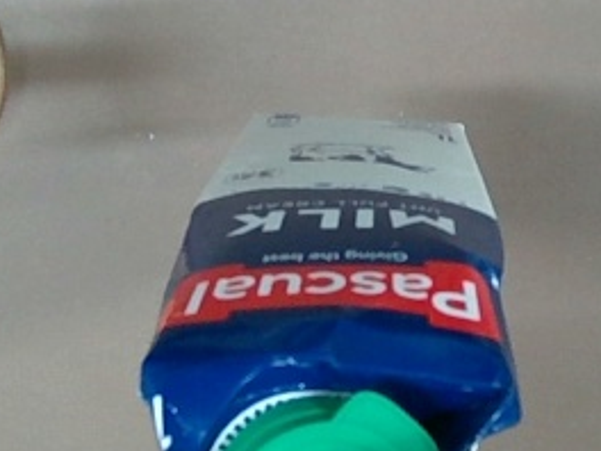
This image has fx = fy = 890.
> Can you see a can? Yes or no?
No
> Checking: how far is the spot at (440, 354) from my camera right now?
131 millimeters
> Point to the milk, then give the depth in mm. It may not be in the frame, in which case answer 'absent'.
(328, 370), 129 millimeters
> What's the camera depth reading for the spot at (547, 356)?
504 millimeters
